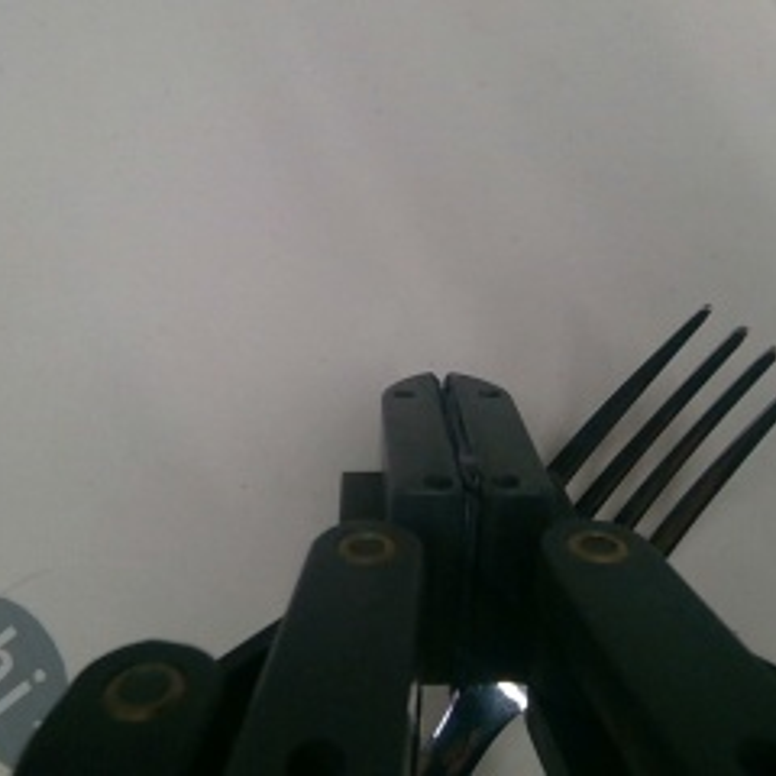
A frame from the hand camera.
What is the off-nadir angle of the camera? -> About 7°.
